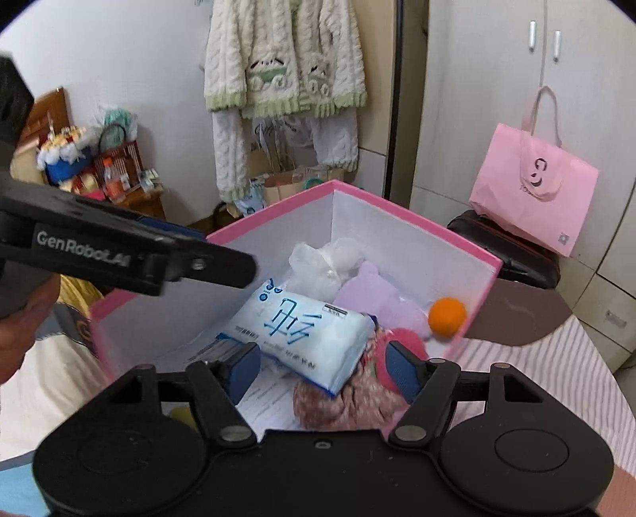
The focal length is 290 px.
[INFO] deeper object, pixel (530, 125) vs pixel (330, 357): pixel (530, 125)
[INFO] distant one of pixel (531, 83), pixel (449, 389): pixel (531, 83)
[INFO] farther item, pixel (321, 123) vs pixel (516, 143): pixel (321, 123)
[INFO] pixel (527, 170) depth from viewpoint: 0.584 meters
[INFO] line length pixel (530, 125) to pixel (527, 170): 0.149 meters
